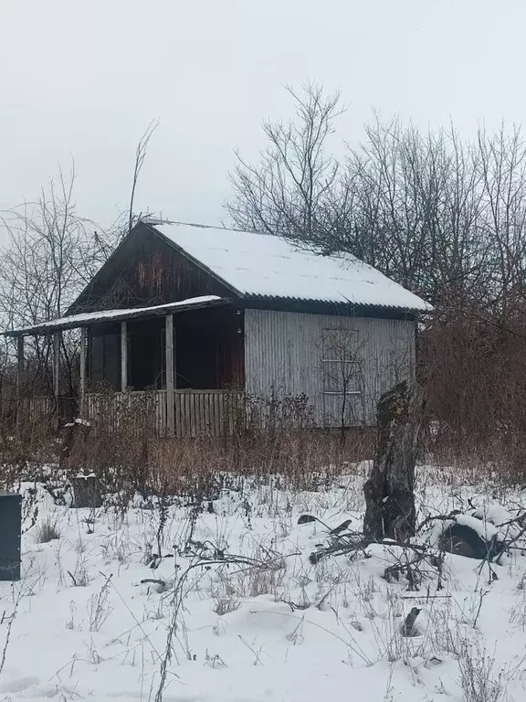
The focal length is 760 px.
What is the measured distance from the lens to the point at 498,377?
12.1 meters

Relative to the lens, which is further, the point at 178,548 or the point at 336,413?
the point at 336,413

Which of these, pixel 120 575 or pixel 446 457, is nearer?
pixel 120 575

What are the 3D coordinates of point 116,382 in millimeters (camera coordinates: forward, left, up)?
(19312, 3740, -804)

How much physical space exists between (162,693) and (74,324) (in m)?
14.0

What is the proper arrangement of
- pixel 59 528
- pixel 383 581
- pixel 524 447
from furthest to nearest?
pixel 524 447, pixel 59 528, pixel 383 581

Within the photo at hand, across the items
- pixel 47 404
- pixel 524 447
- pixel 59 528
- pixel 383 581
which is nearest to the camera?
pixel 383 581

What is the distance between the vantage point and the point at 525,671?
342cm

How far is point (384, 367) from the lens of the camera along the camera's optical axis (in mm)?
16891

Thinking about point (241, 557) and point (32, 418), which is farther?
point (32, 418)

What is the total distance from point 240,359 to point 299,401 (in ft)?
8.93

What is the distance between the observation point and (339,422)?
1616cm

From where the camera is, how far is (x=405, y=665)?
3529 millimetres

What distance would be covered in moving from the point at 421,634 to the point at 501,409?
24.1 ft

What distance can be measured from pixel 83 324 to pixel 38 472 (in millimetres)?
7508

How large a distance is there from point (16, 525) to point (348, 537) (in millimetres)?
2490

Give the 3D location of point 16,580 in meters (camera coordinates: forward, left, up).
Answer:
(5.14, 1.67, -1.56)

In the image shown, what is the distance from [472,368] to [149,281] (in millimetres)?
8164

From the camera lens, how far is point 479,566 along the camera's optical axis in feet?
16.9

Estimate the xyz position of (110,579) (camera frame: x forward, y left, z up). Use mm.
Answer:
(5090, 1023, -1539)

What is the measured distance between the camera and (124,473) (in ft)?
27.5

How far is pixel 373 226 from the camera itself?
29.0 meters

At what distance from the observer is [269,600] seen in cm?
436
